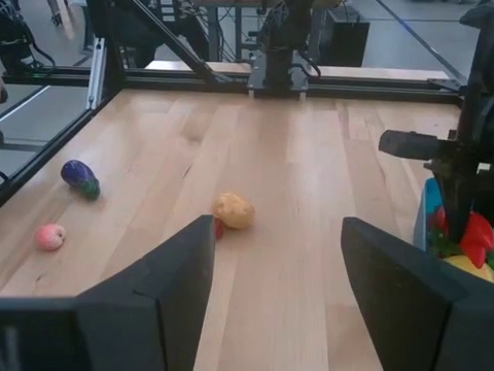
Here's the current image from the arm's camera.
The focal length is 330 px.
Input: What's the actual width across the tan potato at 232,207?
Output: roughly 5.1 cm
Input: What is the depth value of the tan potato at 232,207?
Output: roughly 38.9 cm
